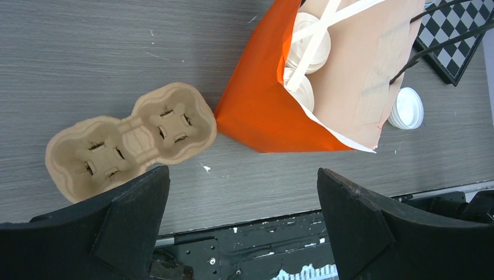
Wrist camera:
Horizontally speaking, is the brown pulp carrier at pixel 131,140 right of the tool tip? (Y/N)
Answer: N
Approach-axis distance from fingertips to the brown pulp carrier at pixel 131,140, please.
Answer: About 13.2 cm.
